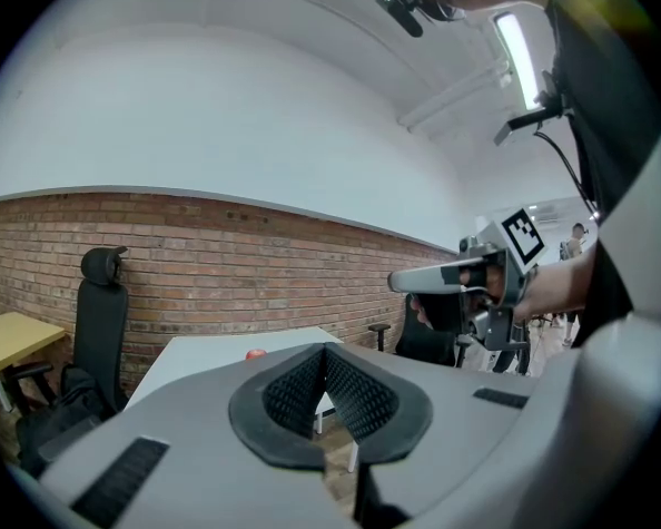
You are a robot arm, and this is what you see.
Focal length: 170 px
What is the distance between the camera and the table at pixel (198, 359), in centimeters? 46.7
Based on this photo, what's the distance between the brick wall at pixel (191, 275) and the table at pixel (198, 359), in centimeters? 38.5
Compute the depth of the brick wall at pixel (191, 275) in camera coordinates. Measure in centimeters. 64.8
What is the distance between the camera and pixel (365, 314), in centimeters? 122.8
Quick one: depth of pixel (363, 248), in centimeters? 124.2
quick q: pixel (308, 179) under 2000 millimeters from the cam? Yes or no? Yes
